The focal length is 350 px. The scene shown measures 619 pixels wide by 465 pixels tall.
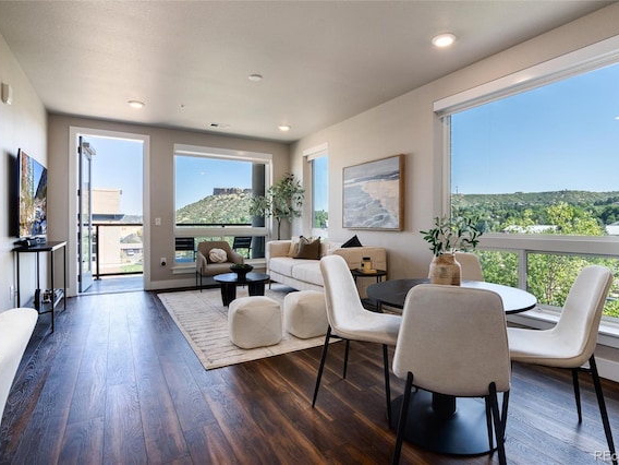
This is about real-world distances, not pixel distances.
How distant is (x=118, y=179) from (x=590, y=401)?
795 cm

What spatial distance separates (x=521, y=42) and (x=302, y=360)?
3187mm

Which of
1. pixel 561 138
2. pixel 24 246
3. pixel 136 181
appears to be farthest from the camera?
pixel 136 181

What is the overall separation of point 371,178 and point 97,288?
4.71 metres

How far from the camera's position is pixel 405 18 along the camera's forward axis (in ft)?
8.38

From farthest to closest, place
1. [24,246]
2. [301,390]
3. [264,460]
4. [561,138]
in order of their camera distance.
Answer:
[24,246]
[561,138]
[301,390]
[264,460]

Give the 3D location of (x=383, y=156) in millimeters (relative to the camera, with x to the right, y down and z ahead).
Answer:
(929, -954, 4385)

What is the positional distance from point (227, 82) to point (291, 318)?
101 inches

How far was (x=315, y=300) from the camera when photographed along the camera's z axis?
3.30m

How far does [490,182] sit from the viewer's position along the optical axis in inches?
132

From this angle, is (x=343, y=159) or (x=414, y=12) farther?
(x=343, y=159)

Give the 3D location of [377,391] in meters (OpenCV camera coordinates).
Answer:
(0.44, 1.02, 2.25)

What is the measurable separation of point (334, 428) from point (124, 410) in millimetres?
1207

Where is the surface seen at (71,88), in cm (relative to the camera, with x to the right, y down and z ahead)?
(-270, -163, 403)

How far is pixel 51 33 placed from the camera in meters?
2.84

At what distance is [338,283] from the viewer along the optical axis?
7.31ft

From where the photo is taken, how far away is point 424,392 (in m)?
2.24

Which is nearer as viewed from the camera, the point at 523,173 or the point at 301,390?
the point at 301,390

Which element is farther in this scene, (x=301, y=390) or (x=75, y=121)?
(x=75, y=121)

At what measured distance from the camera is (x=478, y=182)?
136 inches

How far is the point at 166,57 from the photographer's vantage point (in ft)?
10.5

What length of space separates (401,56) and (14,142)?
3.71 metres

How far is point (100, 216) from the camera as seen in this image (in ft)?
23.5
